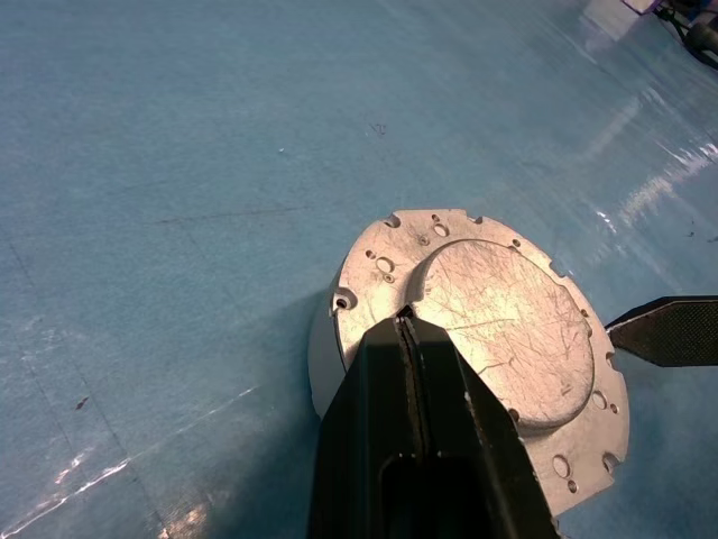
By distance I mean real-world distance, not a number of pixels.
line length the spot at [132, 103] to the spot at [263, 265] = 9 cm
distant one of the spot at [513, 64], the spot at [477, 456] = the spot at [513, 64]
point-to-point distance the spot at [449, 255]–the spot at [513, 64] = 32 cm
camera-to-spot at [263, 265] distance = 15 cm
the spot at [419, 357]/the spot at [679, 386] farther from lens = the spot at [679, 386]
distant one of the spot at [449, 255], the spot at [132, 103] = the spot at [132, 103]
